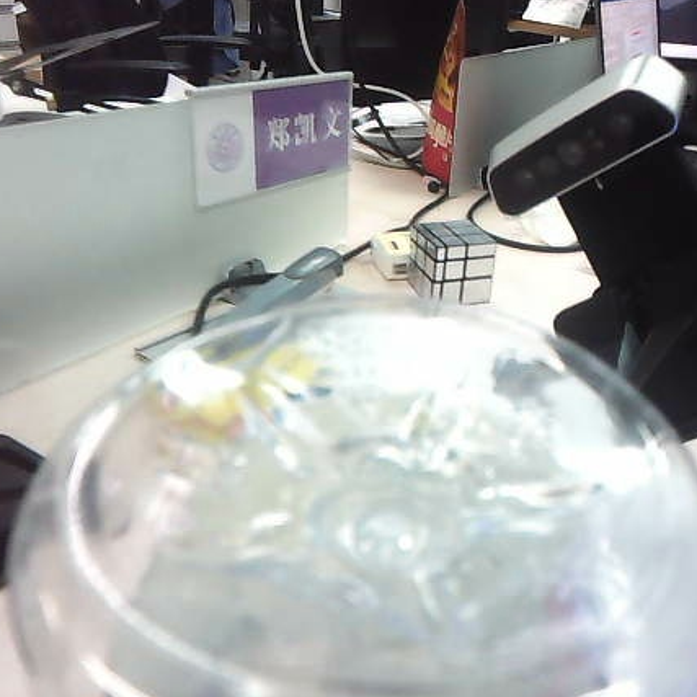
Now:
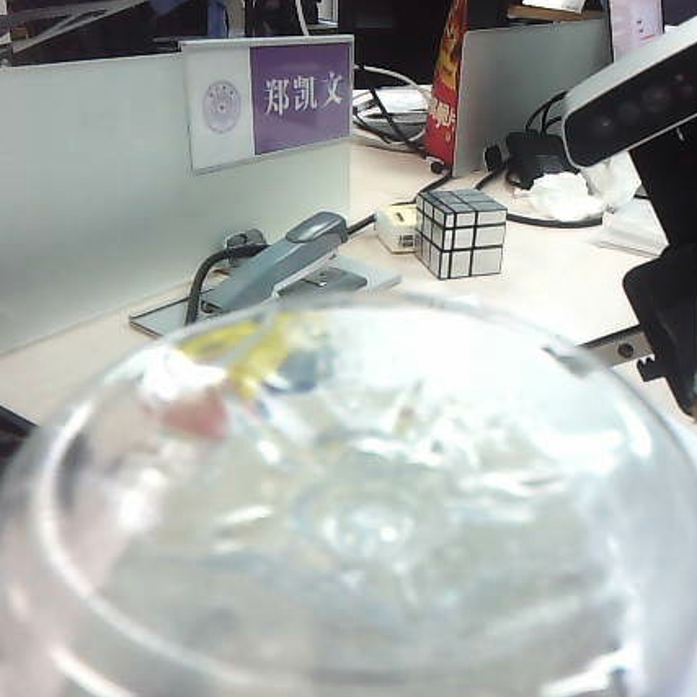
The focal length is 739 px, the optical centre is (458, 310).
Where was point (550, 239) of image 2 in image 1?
[540, 264]
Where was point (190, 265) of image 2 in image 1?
[193, 295]
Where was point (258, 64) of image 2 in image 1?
[260, 106]
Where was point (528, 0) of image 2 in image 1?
[527, 15]
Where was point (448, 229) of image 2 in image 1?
[439, 261]
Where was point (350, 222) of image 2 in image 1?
[347, 251]
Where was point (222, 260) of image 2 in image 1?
[225, 289]
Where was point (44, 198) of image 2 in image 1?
[57, 241]
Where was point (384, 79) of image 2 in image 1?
[383, 96]
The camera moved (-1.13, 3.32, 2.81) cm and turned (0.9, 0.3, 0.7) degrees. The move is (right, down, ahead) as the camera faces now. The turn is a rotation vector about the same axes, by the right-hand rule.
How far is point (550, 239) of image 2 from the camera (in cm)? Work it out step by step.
Match in image 1: (540, 264)
Lens distortion: small
Without the rotation = (540, 264) rotated by (-0.9, -0.3, -0.7) degrees = (536, 275)
Disparity in y = 275 - 239 = 36 px
Pixels from centre = 275 - 310 = -35 px
Depth = (focal length * move down - pixels from centre * move ahead) / disparity = (739 * 3.32 - (-35) * 2.81) / 36 = (2453.48 - (-98.35)) / 36 = 2551.83 / 36 = 70.9 cm
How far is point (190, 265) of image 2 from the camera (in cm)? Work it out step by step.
Match in image 1: (193, 295)
Lens distortion: small
Without the rotation = (193, 295) rotated by (-0.9, -0.3, -0.7) degrees = (189, 310)
Disparity in y = 310 - 265 = 45 px
Pixels from centre = 310 - 310 = 0 px
Depth = (focal length * move down - pixels from centre * move ahead) / disparity = (739 * 3.32 - 0 * 2.81) / 45 = (2453.48 - 0) / 45 = 2453.48 / 45 = 54.5 cm
